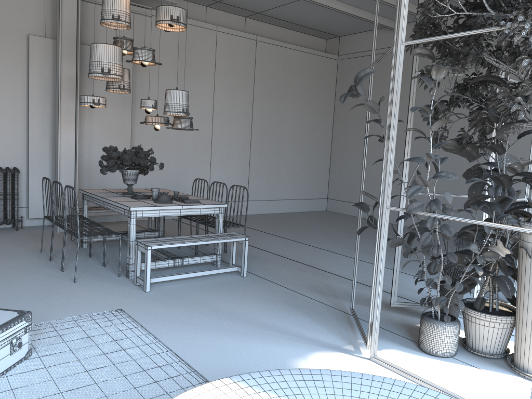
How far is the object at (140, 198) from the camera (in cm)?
563.7
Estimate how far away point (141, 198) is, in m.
5.63
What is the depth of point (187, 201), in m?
5.54
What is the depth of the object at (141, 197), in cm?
563.6
